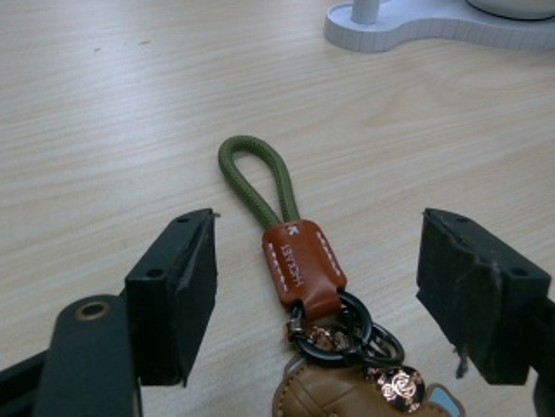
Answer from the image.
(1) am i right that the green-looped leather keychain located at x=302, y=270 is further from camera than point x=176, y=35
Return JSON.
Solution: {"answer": false}
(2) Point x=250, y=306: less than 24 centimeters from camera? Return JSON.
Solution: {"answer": true}
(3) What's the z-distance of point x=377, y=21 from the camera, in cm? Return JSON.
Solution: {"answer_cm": 28.0}
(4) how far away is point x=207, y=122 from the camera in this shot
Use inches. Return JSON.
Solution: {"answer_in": 8.4}
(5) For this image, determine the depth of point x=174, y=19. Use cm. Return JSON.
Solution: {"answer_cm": 31.5}
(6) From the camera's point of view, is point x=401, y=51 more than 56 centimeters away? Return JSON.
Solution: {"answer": false}
